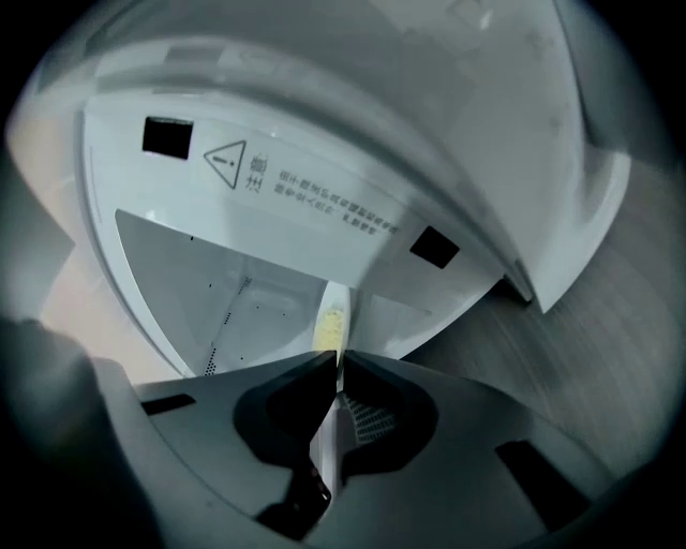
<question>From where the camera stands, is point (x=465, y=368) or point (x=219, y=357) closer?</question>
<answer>point (x=465, y=368)</answer>
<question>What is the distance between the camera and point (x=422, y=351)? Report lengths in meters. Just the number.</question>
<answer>0.143</answer>
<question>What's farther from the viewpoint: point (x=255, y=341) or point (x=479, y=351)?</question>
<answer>point (x=255, y=341)</answer>
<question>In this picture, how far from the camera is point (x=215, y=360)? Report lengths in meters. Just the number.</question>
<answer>0.219</answer>
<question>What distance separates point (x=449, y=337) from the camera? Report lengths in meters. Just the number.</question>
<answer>0.123</answer>
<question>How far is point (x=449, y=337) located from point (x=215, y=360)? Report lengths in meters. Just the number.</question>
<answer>0.338</answer>
